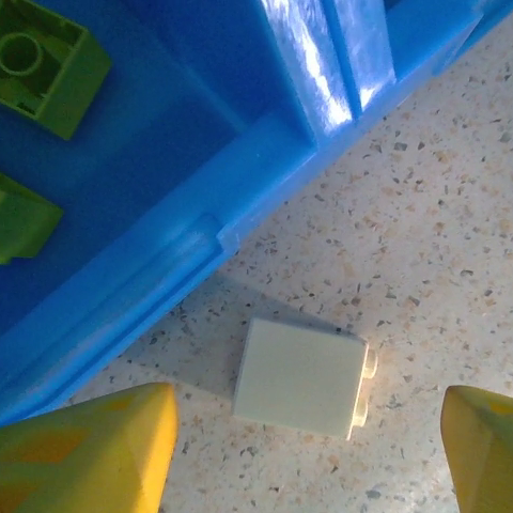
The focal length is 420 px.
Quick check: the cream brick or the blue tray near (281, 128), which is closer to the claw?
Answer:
The cream brick
